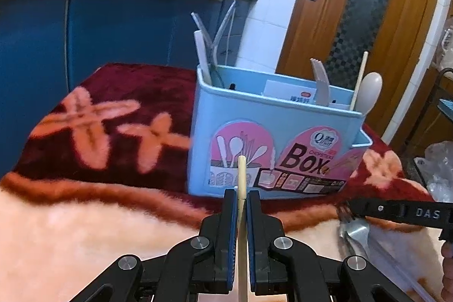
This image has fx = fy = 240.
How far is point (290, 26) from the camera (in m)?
1.358
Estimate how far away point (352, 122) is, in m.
0.196
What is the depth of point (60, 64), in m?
0.465
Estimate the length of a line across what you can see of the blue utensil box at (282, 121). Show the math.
Physical span ~ 12.3 cm
Edge pixels: (276, 198), (286, 76)
Apparent span = sqrt((286 - 276)**2 + (198 - 76)**2) = 122 px
